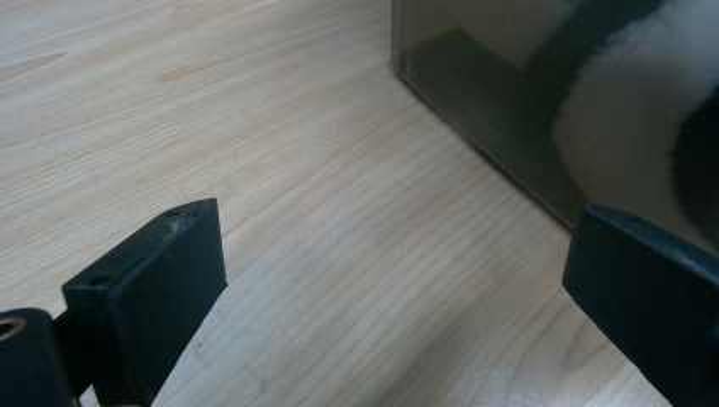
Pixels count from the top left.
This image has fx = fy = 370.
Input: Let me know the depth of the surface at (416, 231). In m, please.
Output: 0.15 m
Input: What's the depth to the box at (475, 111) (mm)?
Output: 167 mm
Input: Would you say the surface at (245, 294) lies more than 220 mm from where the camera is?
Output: no
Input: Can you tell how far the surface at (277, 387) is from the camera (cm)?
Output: 12 cm
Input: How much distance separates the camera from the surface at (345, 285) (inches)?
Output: 6 in
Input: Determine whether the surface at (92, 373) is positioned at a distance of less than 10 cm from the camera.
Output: yes
